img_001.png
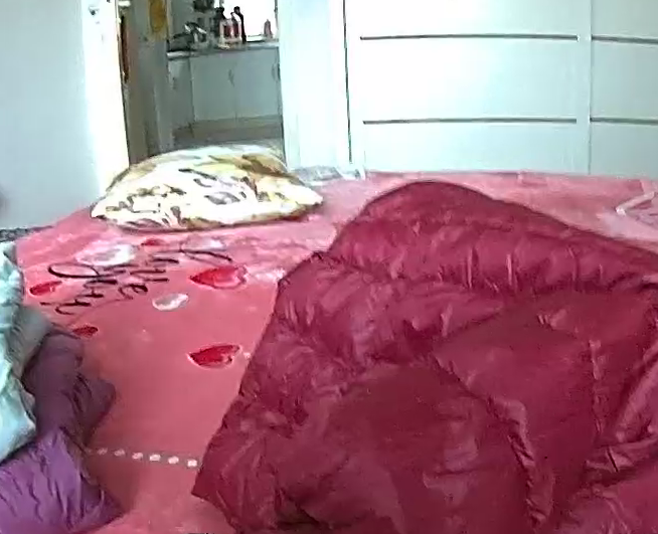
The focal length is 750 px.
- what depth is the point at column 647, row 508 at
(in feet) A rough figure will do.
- 1 foot.
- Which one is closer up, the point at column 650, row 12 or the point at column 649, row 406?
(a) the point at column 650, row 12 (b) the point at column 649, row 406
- b
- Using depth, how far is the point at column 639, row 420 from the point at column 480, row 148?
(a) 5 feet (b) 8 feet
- b
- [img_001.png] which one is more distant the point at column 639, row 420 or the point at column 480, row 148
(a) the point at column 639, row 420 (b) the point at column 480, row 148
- b
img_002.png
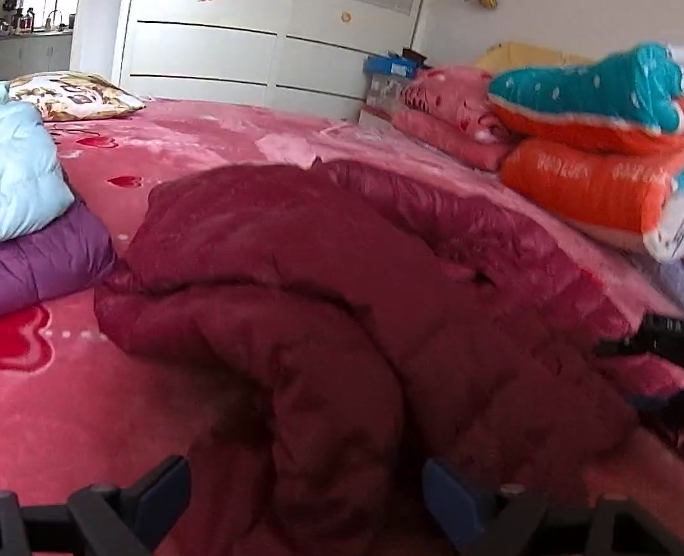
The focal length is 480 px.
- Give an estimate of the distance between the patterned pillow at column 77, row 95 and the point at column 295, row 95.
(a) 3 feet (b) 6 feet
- b
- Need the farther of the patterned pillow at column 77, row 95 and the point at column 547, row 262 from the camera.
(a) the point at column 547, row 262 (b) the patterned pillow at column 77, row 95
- b
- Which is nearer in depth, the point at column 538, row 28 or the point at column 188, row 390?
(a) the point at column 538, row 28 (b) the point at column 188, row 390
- b
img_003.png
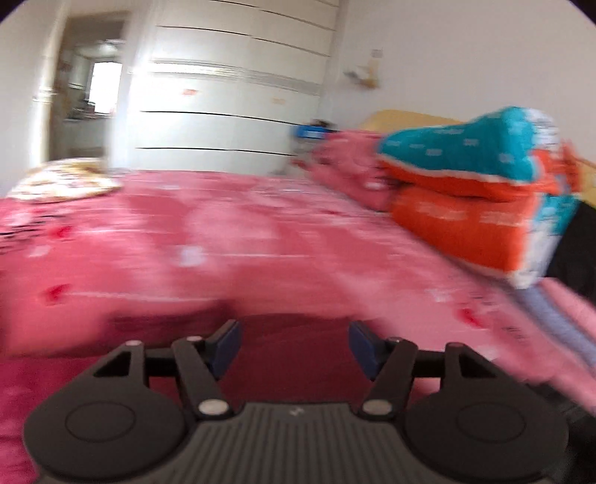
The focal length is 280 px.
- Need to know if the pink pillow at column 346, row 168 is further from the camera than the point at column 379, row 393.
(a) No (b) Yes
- b
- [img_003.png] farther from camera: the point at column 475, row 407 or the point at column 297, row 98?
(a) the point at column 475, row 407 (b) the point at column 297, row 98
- b
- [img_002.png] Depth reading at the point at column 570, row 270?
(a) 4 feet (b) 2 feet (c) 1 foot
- b
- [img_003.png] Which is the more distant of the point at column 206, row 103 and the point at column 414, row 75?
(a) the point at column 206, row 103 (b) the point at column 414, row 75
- a
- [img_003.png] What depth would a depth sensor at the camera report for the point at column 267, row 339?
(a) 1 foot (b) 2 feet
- a
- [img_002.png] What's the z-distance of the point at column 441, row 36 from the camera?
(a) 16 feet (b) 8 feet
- b
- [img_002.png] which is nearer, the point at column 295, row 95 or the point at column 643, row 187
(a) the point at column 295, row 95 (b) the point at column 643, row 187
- b
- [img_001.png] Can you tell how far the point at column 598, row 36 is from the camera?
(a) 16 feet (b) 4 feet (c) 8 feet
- c
